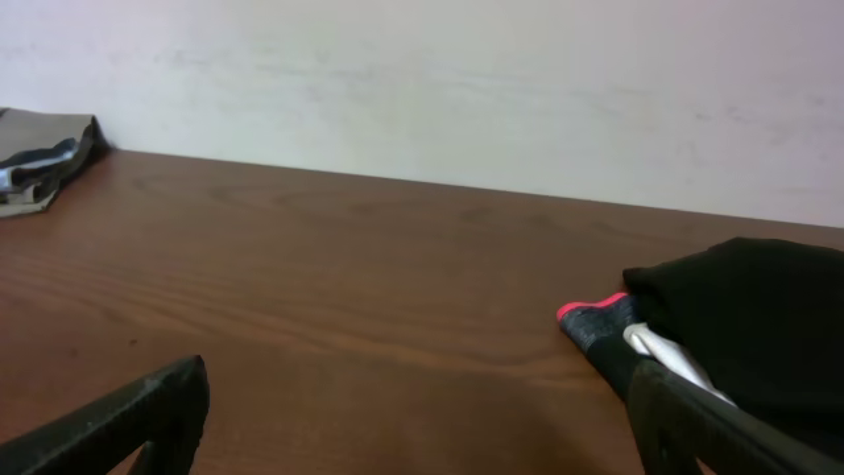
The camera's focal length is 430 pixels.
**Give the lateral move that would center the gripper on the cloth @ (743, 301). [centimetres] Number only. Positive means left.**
-23.0

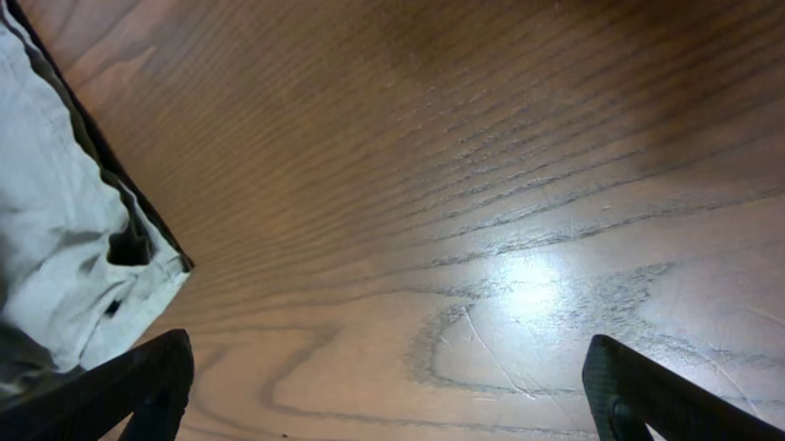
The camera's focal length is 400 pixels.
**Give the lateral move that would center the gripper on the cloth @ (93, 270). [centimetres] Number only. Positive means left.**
+22.9

